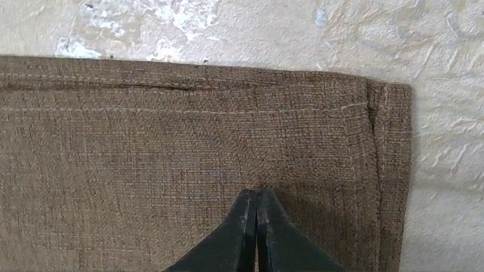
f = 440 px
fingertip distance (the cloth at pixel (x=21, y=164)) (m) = 0.10
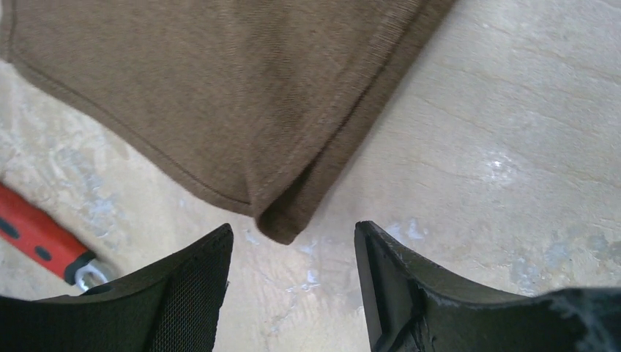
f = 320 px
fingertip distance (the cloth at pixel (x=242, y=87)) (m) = 0.08
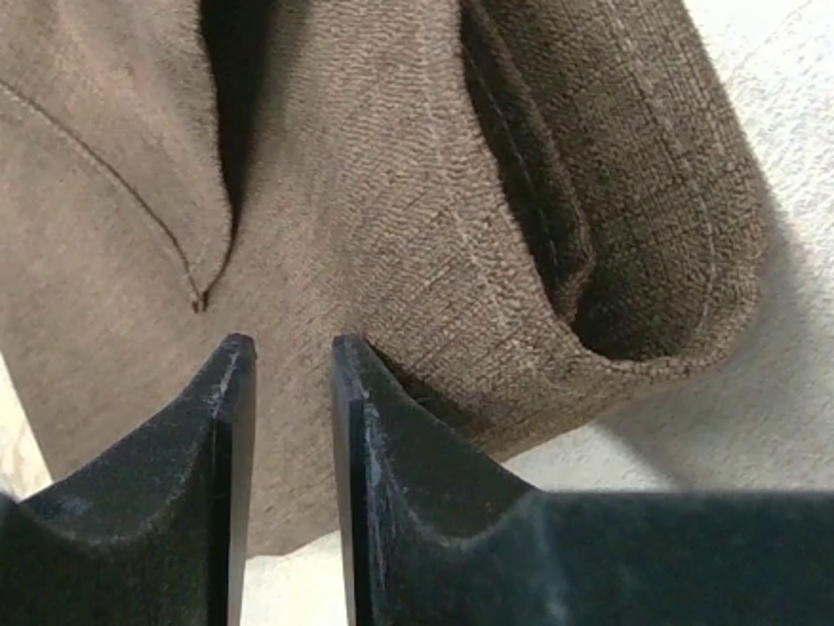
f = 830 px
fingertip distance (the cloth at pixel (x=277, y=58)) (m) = 0.06
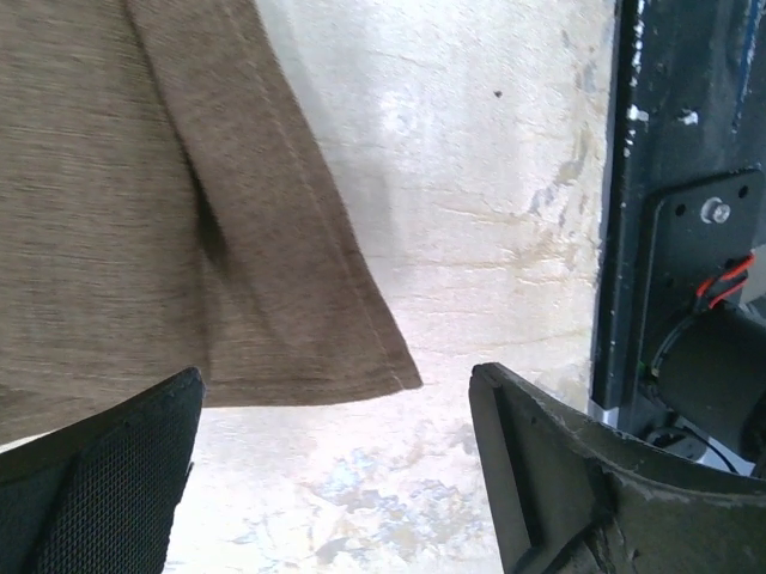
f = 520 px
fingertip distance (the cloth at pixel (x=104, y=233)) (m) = 0.08
